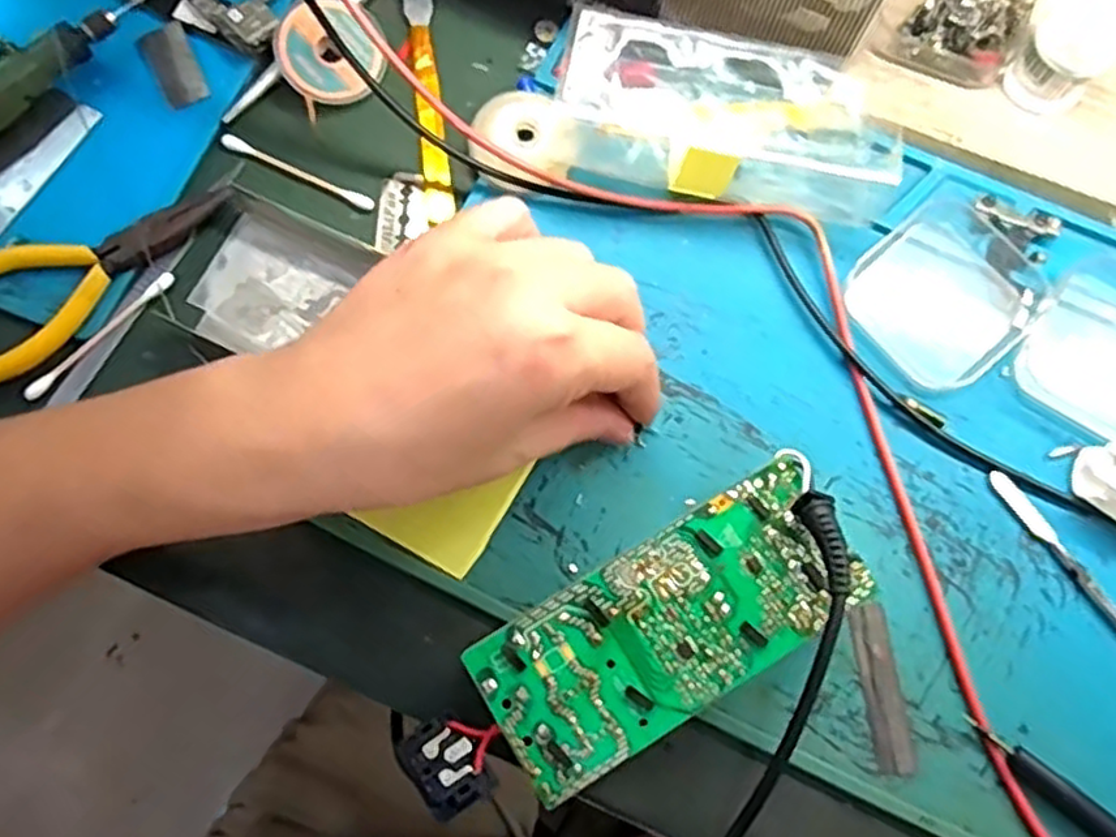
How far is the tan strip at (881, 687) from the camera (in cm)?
29.5
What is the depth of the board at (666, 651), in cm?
28.8
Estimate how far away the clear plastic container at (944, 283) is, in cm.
32.6
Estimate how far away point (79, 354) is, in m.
0.323
